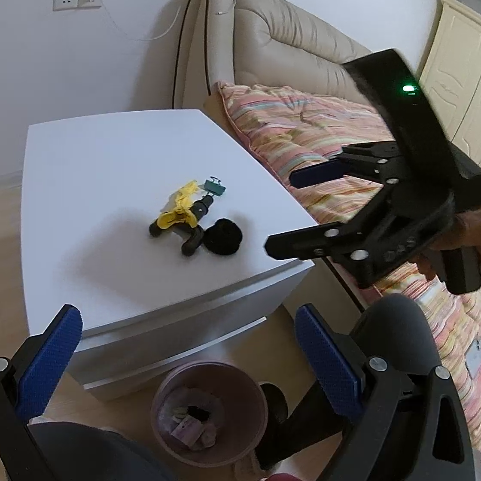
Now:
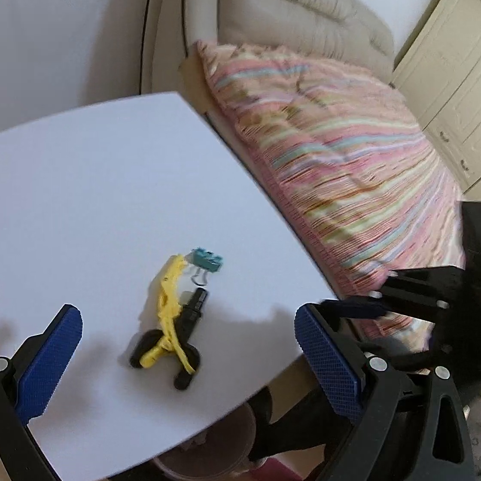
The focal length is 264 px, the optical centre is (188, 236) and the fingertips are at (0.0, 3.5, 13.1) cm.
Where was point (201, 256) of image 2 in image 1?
[212, 182]
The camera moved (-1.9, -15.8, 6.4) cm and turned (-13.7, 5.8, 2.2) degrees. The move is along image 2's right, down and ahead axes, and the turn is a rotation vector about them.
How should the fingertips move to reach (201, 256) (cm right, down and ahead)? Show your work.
Same point in image 1: (212, 182)
Lens distortion: small
With the camera's turn undone = (212, 182) rotated by (13.7, -5.8, -2.2) degrees = (182, 111)
Parallax in y = 111 - 256 = -145 px
Pixels from centre = 111 - 236 = -125 px
Depth = (focal length * move down - pixels from centre * move ahead) / parallax = (264 * (-15.8) - (-125) * 6.4) / (-145) = (-4171.2 - (-800)) / (-145) = -3371.2 / (-145) = 23.2 cm
Right of the camera = (x - centre x) * depth / focal length = (201 - 188) * 23.2 / 264 = 1.1 cm
Down from the camera = (y - centre y) * depth / focal length = (256 - 236) * 23.2 / 264 = 1.8 cm
From the fingertips = (right, down, depth) - fingertips = (1.1, 1.8, 23.2) - (0.0, 3.5, 13.1) = (1.1, -1.7, 10.1) cm
Between the fingers? no
